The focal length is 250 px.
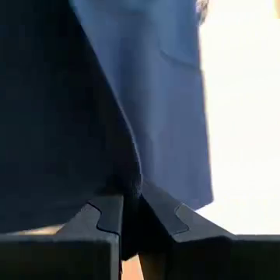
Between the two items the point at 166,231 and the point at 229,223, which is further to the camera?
the point at 229,223

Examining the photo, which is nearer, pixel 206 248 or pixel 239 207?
pixel 206 248

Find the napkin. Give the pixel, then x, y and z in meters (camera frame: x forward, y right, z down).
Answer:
(128,183), at (0.090, -0.004, 0.015)

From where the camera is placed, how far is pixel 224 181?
27.2cm

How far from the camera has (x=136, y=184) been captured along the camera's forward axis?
0.290 ft

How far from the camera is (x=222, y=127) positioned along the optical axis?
0.28 metres

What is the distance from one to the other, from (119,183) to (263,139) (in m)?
0.27

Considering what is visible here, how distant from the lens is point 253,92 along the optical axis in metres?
0.31

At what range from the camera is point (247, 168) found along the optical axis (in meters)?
0.29

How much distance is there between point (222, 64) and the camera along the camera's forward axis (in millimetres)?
289

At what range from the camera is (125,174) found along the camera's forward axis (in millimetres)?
94

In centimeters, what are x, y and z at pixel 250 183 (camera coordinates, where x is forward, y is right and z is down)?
(29.2, 11.8, 4.7)

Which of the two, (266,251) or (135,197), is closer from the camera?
(266,251)

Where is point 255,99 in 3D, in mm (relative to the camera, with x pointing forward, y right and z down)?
(311, 131, -47)

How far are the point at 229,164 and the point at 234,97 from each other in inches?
2.91

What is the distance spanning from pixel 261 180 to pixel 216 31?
0.17 m

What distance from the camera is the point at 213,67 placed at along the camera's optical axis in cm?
28.1

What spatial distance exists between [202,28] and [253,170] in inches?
6.44
